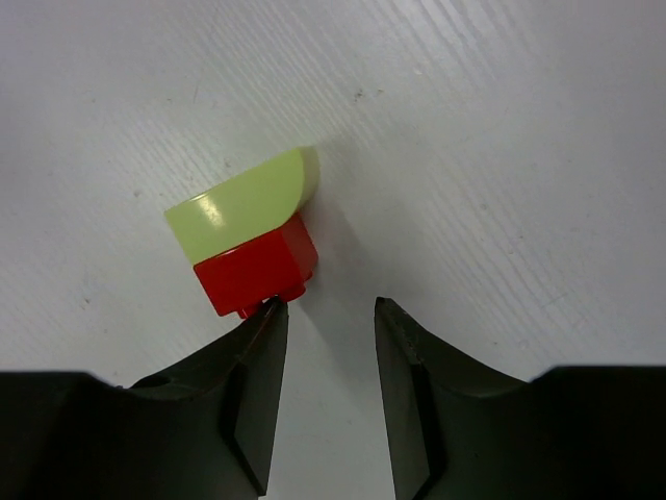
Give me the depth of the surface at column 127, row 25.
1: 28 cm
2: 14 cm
2
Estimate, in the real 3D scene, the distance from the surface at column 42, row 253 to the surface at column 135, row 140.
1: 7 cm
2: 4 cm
1
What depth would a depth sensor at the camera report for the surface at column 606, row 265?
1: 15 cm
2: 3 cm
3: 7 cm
1
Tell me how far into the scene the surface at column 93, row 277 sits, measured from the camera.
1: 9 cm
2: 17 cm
2
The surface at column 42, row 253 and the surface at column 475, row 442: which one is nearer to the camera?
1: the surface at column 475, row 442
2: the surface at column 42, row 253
1
